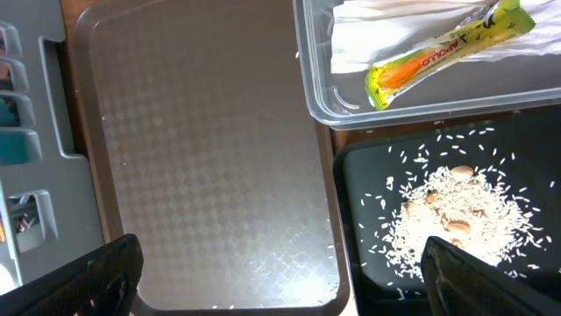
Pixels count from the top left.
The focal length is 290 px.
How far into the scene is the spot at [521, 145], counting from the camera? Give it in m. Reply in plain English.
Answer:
0.256 meters or so.
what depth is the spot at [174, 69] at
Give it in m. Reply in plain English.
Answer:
I'd say 0.332 meters.
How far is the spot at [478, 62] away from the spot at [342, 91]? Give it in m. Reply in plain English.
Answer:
roughly 0.121 meters
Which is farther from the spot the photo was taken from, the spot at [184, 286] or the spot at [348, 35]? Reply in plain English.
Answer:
That's the spot at [184, 286].
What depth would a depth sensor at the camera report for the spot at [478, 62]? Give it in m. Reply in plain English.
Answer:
It's about 0.253 meters away.
